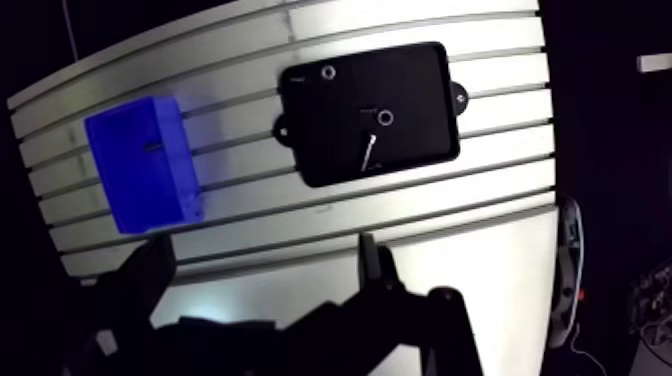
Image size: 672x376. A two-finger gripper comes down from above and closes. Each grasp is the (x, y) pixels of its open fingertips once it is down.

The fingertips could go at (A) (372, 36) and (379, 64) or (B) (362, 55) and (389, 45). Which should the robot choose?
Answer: A

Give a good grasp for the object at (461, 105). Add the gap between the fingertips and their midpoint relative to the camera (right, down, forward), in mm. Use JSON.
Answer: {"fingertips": [[343, 43], [355, 66]], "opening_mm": 31, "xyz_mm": [21, -170, 434]}

